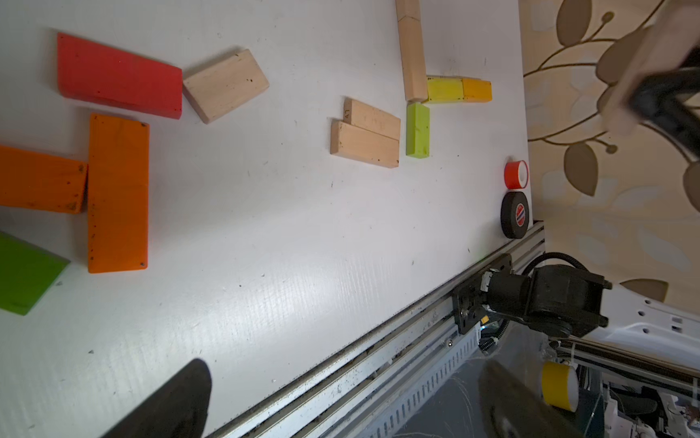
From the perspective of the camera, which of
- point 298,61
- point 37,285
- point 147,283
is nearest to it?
point 37,285

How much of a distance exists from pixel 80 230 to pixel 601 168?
804 millimetres

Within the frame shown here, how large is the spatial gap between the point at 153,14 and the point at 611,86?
743 mm

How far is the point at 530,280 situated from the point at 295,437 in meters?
0.380

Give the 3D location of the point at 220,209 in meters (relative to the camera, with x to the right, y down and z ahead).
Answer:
(-0.101, -0.007, 0.209)

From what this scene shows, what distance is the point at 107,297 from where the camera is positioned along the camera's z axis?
16.9cm

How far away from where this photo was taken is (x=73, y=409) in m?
0.159

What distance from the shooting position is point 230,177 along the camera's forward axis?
0.214 metres

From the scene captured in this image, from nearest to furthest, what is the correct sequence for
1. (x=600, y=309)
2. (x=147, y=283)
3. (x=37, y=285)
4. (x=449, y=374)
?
1. (x=37, y=285)
2. (x=147, y=283)
3. (x=600, y=309)
4. (x=449, y=374)

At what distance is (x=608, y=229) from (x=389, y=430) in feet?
1.966

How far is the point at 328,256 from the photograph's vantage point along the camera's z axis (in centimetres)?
27.3

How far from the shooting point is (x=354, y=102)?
27.7 cm

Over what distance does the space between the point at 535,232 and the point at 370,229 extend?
51.3 cm

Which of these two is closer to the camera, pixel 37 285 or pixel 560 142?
pixel 37 285

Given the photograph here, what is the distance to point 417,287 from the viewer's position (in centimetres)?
36.3

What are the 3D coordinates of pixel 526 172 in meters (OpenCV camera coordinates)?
(0.342, -0.085, 0.533)

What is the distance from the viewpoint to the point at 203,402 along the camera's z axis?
0.090 meters

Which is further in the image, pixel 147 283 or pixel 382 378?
pixel 382 378

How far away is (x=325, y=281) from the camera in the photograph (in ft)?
0.888

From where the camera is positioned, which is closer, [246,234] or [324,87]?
[246,234]

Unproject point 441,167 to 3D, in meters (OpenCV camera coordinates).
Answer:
(0.133, -0.070, 0.398)

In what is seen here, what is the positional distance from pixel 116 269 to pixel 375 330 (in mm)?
250

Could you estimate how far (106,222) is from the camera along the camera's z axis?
159mm
